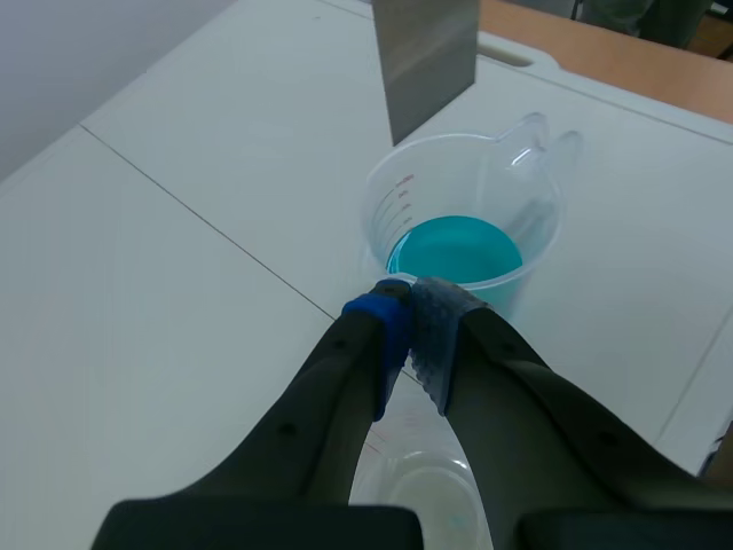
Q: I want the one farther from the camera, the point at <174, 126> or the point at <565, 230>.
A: That's the point at <174, 126>.
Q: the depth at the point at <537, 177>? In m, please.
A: 0.242 m from the camera.
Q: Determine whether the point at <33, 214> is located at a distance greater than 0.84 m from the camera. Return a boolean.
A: False
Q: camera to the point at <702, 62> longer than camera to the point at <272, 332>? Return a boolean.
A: True
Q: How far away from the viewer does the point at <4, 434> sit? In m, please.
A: Looks like 0.293 m.
